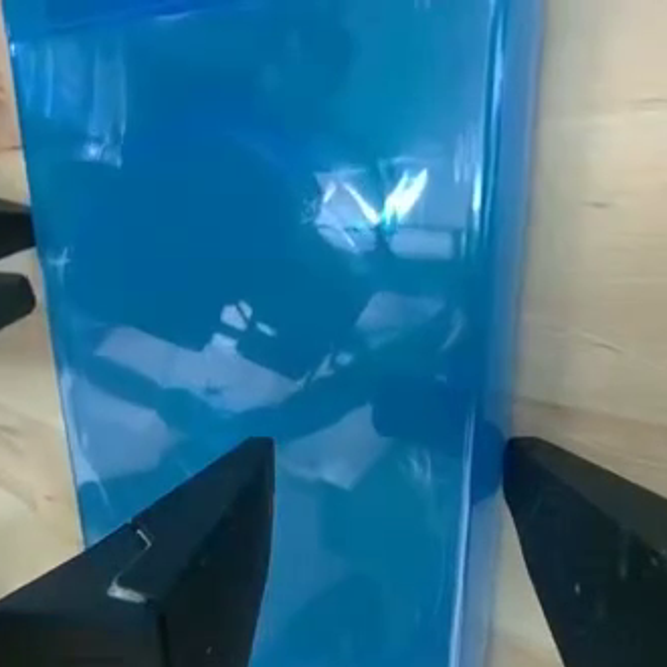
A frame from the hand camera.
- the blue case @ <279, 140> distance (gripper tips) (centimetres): 7.0
